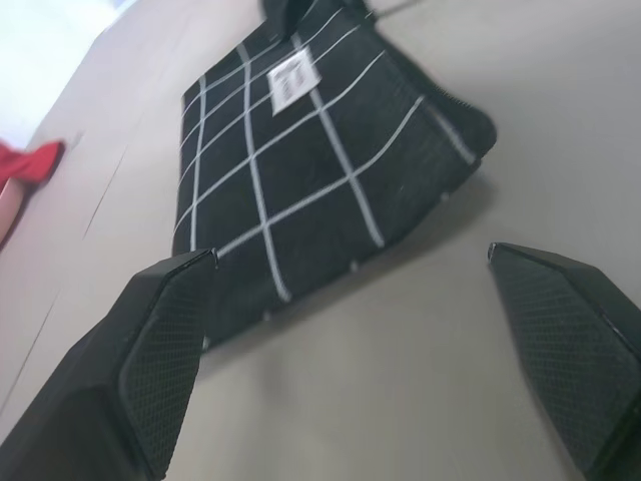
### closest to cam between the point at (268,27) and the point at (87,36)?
the point at (268,27)

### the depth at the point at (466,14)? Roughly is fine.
~159 millimetres

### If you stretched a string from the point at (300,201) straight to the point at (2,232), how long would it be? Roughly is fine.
~453 millimetres

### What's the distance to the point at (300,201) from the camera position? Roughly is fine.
~143 millimetres

